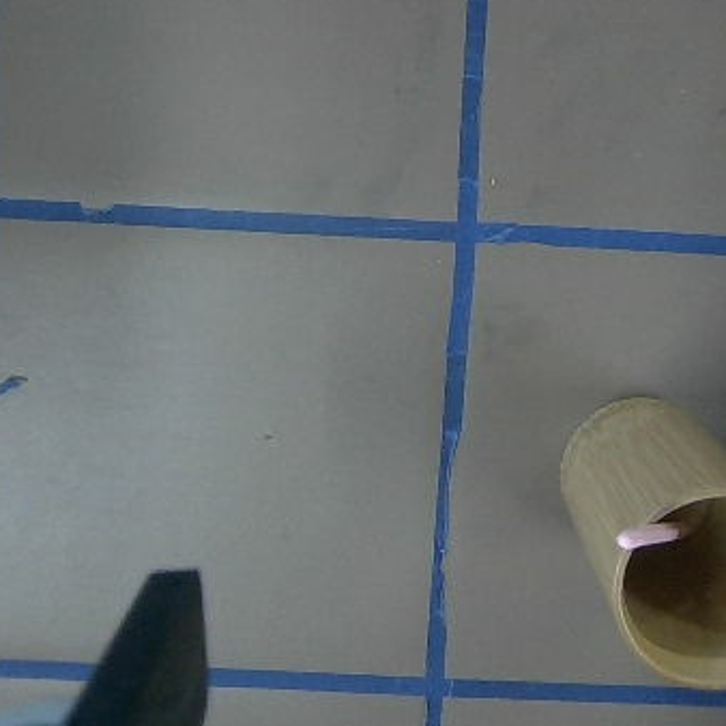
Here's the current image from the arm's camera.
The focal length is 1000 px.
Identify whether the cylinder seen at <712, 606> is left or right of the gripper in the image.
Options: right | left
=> right
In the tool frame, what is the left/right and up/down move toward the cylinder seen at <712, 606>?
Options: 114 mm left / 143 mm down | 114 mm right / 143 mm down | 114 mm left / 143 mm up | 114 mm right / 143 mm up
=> 114 mm right / 143 mm down
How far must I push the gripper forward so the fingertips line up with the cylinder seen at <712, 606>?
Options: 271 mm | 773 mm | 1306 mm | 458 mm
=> 271 mm
